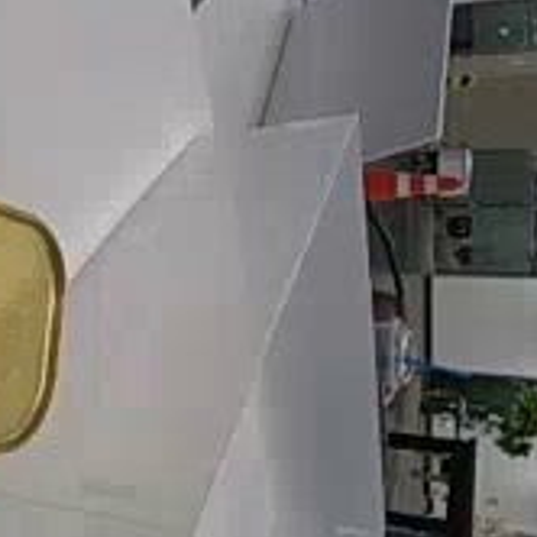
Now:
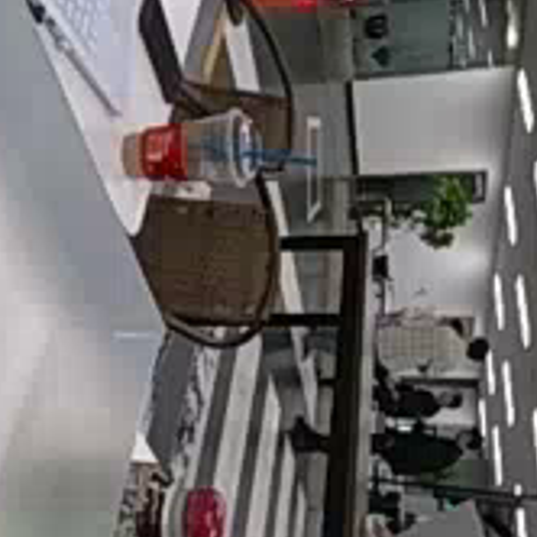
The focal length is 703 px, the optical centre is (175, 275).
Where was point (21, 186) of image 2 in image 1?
[297, 392]
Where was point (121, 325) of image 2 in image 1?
[341, 520]
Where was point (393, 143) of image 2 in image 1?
[468, 341]
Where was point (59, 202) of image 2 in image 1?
[326, 410]
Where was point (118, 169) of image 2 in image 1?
hidden
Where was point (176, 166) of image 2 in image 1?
hidden
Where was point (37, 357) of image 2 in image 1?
out of view
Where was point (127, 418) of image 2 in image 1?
out of view
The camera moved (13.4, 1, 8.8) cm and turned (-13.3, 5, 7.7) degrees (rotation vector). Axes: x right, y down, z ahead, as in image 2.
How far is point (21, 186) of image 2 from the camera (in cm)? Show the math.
In image 1: (297, 392)
Lens distortion: small
Without the rotation = (297, 392) rotated by (13.3, -5, -7.7) degrees = (237, 215)
Parallax in x = 237 - 21 = 216 px
Pixels from centre = 237 - 175 = 62 px
Depth = (focal length * move right - pixels from centre * move ahead) / parallax = (703 * 13.4 - 62 * 8.8) / 216 = (9420.2 - 545.6) / 216 = 8874.6 / 216 = 41.1 cm
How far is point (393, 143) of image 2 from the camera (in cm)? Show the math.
In image 1: (468, 341)
Lens distortion: small
Without the rotation = (468, 341) rotated by (13.3, -5, -7.7) degrees = (396, 143)
Parallax in x = 396 - 393 = 3 px, too small to triangulate
Depth ≈ 1153.4 cm
